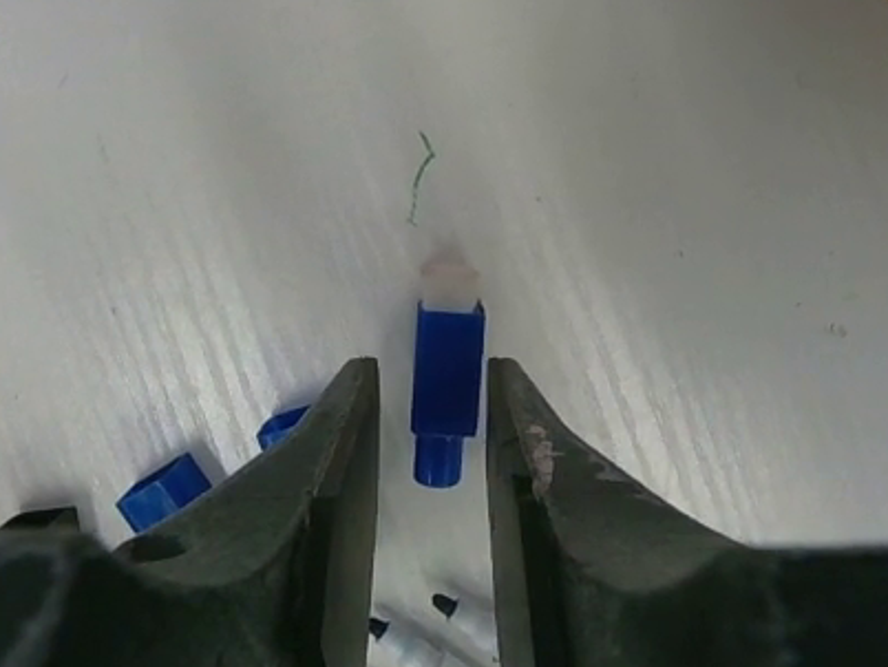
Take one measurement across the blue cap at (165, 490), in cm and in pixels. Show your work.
Physical span ≈ 1.5 cm
Edges: (124, 518), (197, 469)
Span in pixels = √((197 - 124)² + (518 - 469)²) = 88 px
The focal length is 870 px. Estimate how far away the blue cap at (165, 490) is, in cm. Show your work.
Depth = focal length · physical span / span in pixels = 870 · 1.5 / 88 = 14.8 cm
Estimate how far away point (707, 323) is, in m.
0.163
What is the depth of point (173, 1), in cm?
15.5
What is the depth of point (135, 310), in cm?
16.2
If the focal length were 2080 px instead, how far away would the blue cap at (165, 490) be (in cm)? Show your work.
Depth = focal length · physical span / span in pixels = 2080 · 1.5 / 88 = 35.5 cm
